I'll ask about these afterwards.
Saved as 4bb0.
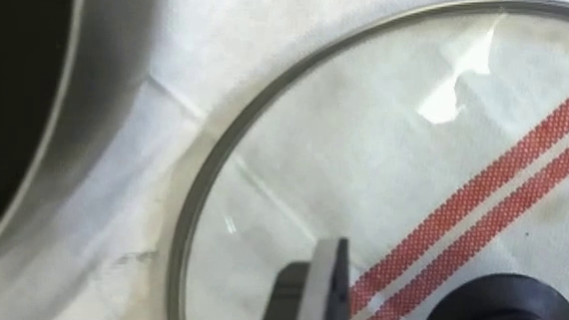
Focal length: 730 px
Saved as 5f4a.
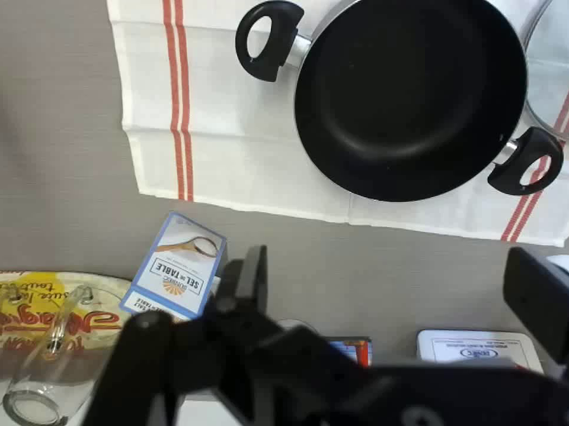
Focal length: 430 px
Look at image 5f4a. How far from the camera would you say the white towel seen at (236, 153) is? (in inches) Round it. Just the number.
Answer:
25
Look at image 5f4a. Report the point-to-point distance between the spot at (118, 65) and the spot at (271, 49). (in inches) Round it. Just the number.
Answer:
10
